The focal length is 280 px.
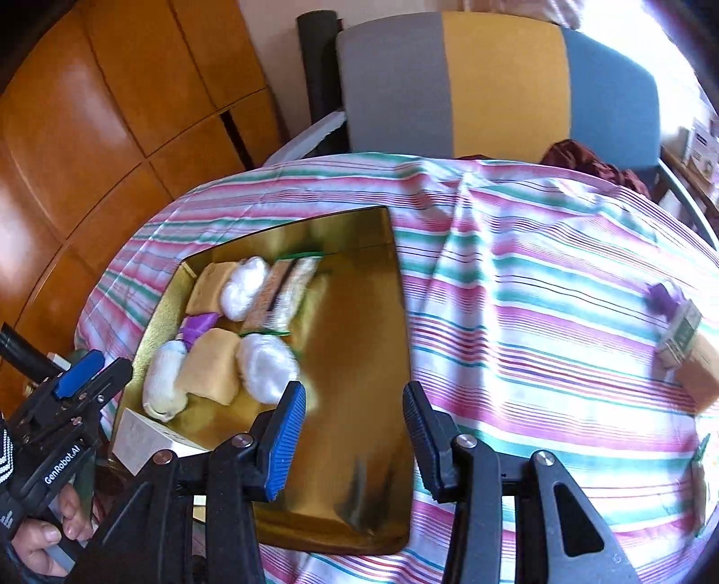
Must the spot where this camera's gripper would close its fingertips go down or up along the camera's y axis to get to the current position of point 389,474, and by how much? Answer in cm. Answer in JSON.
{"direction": "down", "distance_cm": 7.5}

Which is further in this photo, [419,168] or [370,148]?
[370,148]

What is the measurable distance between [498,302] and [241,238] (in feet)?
0.92

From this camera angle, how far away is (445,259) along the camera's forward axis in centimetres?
25.5

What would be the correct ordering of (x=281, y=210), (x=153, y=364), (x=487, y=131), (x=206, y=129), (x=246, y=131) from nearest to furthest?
(x=153, y=364) < (x=281, y=210) < (x=487, y=131) < (x=206, y=129) < (x=246, y=131)

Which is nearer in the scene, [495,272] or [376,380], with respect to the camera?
[376,380]

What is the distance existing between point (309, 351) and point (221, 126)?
1.12 meters

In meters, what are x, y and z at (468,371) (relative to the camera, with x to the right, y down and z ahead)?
(0.087, 0.043, 0.191)

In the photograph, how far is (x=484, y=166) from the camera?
0.40m

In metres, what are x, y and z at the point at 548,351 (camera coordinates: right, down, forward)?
(0.160, 0.032, 0.184)

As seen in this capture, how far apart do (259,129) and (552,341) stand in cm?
134.2

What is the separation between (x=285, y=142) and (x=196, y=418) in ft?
4.58

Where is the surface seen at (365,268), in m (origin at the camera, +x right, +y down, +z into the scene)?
(0.013, -0.046, 0.282)

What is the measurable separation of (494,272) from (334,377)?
0.18 meters

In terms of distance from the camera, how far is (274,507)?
166 millimetres

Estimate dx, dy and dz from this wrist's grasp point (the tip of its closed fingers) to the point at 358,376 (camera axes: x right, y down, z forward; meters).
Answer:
(0.003, 0.014, 0.088)

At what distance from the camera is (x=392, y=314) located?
0.793ft

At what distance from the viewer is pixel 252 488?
6.0cm

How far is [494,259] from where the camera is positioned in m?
0.25

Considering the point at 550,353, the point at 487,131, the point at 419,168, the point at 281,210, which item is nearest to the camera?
the point at 550,353

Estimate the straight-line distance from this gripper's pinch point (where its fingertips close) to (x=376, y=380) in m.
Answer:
0.09

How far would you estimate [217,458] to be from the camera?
0.213 feet

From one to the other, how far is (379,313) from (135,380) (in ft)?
0.87

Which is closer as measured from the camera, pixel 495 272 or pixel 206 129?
pixel 495 272

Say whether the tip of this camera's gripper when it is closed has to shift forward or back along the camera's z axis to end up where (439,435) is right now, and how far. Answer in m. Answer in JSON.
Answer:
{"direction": "back", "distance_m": 0.051}

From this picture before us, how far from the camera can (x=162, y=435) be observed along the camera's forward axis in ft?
0.52

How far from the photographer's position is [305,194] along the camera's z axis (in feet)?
1.35
